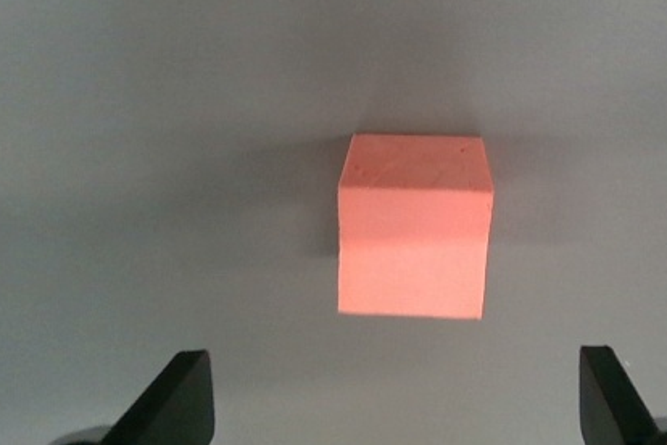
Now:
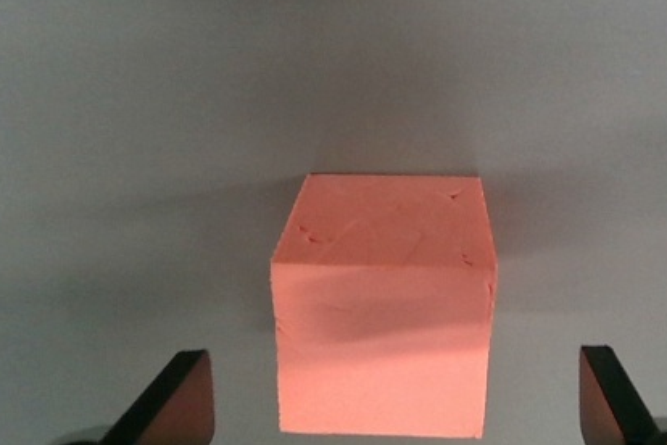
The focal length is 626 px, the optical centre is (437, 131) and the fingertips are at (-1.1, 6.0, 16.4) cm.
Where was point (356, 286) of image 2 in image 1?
[396, 202]
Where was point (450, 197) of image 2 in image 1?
[459, 150]
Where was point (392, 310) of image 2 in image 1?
[420, 220]
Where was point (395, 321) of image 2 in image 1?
[422, 228]
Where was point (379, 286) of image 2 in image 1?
[412, 202]
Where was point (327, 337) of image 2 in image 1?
[374, 238]
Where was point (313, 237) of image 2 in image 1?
[364, 172]
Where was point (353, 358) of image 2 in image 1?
[392, 255]
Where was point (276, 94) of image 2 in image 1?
[330, 70]
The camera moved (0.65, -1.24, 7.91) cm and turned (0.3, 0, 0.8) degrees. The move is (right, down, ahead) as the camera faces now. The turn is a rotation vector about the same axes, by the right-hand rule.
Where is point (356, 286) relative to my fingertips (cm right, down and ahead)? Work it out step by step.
In image 1: (396, 202)
Lens distortion: small
Without the rotation = (396, 202) rotated by (-0.3, 0, -0.8) degrees = (397, 206)
Shift in y = 206 − 286 = -80 px
Pixels from centre = 206 − 131 = 75 px
Depth = (focal length × move down − pixels from centre × move ahead) / shift = (626 × (-1.24) − 75 × 7.91) / (-80) = (-776.24 − 593.25) / (-80) = -1369.49 / (-80) = 17.1 cm
Right of the camera = (x − centre x) × depth / focal length = (356 − 437) × 17.1 / 626 = -2.2 cm
Down from the camera = (y − centre y) × depth / focal length = (286 − 131) × 17.1 / 626 = 4.2 cm
From the fingertips = (right, down, depth) − fingertips = (-2.2, 4.2, 17.1) − (-1.1, 6.0, 16.4) = (-1.1, -1.8, 0.7) cm
Between the fingers? maybe
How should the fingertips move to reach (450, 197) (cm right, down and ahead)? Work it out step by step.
In image 1: (459, 150)
Lens distortion: small
Without the rotation = (459, 150) rotated by (-0.3, 0, -0.8) degrees = (459, 153)
Shift in y = 153 − 197 = -44 px
Pixels from centre = 153 − 131 = 22 px
Depth = (focal length × move down − pixels from centre × move ahead) / shift = (626 × (-1.24) − 22 × 7.91) / (-44) = (-776.24 − 174.02) / (-44) = -950.26 / (-44) = 21.6 cm
Right of the camera = (x − centre x) × depth / focal length = (450 − 437) × 21.6 / 626 = 0.4 cm
Down from the camera = (y − centre y) × depth / focal length = (197 − 131) × 21.6 / 626 = 2.3 cm
From the fingertips = (right, down, depth) − fingertips = (0.4, 2.3, 21.6) − (-1.1, 6.0, 16.4) = (1.5, -3.7, 5.2) cm
Between the fingers? no
